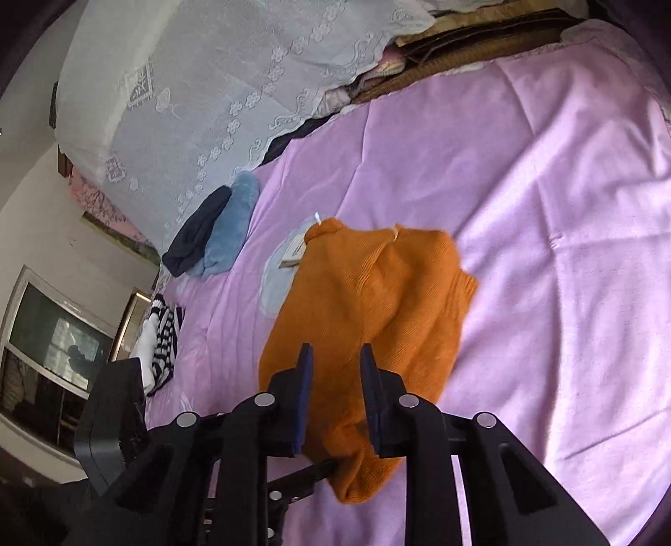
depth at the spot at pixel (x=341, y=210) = 13.0 inches
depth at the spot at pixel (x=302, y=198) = 17.0 inches
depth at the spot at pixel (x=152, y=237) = 39.3 inches
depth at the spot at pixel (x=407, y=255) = 6.7 inches
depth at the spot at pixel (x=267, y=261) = 16.2 inches
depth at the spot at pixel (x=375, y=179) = 12.6 inches
